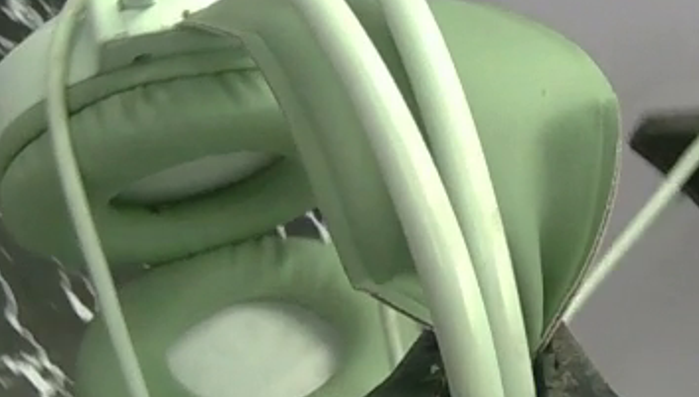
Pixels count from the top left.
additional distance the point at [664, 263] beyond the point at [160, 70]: 0.559 m
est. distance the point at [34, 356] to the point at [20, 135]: 0.422 m
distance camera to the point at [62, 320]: 0.624 m
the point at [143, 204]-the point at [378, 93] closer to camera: the point at [378, 93]
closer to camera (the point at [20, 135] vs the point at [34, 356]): the point at [20, 135]
